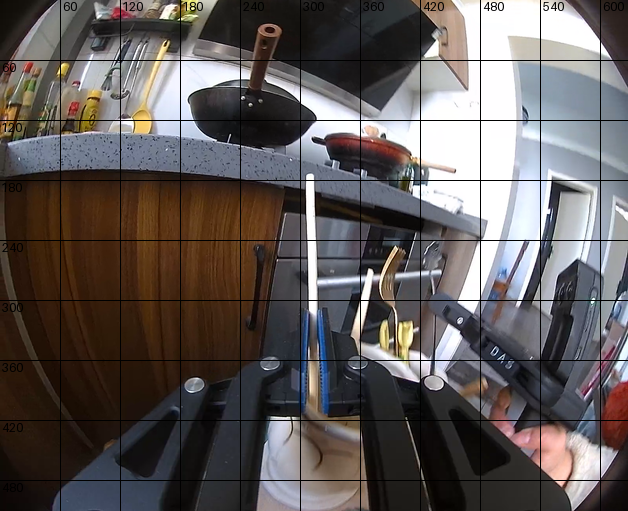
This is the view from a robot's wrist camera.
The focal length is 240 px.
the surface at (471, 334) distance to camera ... 5.6 inches
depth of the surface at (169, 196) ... 10.5 inches
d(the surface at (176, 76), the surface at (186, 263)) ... 29.3 inches
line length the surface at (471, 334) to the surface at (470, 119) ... 51.5 inches
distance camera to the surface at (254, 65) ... 11.7 inches
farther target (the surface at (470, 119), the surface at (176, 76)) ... the surface at (470, 119)
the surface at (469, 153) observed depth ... 37.3 inches
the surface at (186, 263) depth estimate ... 12.1 inches
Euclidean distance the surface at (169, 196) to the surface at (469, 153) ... 50.4 inches
